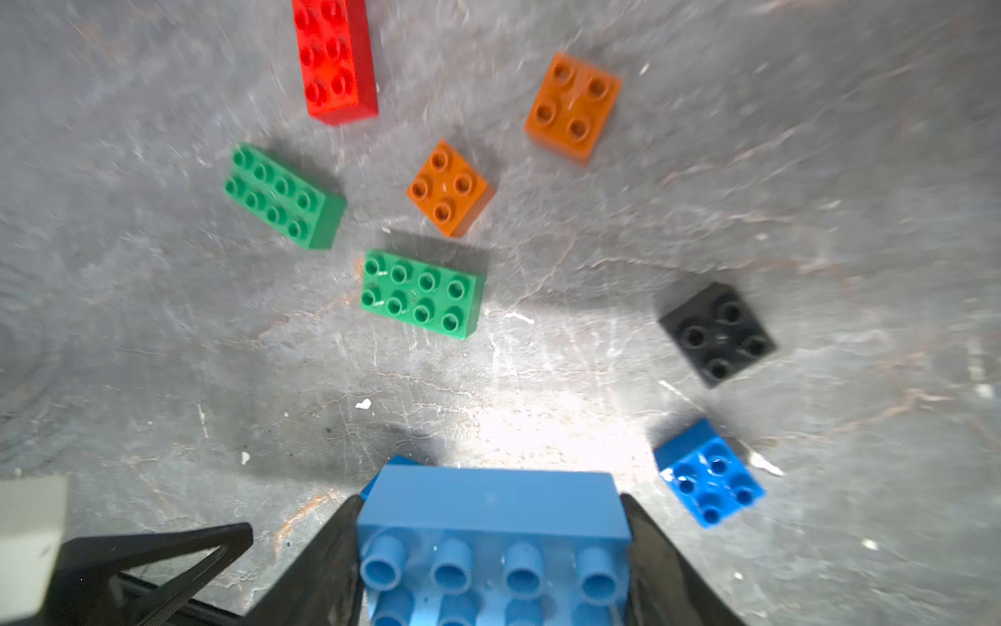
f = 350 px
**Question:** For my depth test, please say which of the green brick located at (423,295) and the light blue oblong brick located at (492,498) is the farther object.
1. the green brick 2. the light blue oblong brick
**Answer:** 1

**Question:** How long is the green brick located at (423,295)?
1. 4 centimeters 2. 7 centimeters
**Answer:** 2

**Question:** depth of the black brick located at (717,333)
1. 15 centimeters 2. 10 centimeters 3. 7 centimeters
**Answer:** 1

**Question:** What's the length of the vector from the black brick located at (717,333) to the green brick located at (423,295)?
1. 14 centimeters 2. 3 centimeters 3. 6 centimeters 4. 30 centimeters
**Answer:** 1

